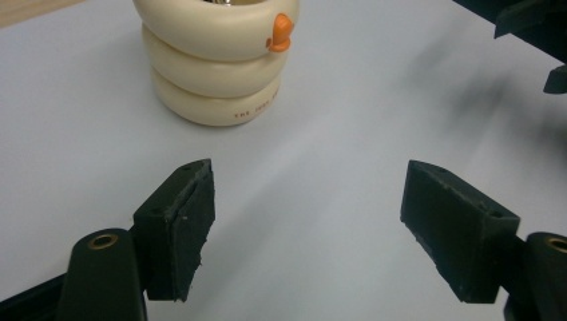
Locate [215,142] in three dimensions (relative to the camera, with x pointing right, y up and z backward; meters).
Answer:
(-0.052, 0.014, -0.224)

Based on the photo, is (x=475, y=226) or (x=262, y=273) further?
(x=262, y=273)

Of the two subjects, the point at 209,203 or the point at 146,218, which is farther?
the point at 209,203

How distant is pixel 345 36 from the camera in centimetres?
33.2

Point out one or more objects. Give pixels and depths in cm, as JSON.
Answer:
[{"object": "holder", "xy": [214, 60], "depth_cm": 17.3}]

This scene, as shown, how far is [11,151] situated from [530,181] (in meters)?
0.428

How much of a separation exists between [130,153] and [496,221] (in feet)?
0.690

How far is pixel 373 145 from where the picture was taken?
0.259 metres

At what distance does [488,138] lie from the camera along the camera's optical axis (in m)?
0.299

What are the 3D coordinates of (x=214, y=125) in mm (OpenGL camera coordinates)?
(-53, 27, -221)

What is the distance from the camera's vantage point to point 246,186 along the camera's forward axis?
0.211 m

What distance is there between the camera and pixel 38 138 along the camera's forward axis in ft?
0.642

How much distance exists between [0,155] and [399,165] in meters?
0.290

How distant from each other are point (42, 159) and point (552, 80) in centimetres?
36.2

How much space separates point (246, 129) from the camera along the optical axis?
237 mm

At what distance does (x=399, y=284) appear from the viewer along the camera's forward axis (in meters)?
0.201

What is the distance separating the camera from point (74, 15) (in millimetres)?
261

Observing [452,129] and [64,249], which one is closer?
[64,249]
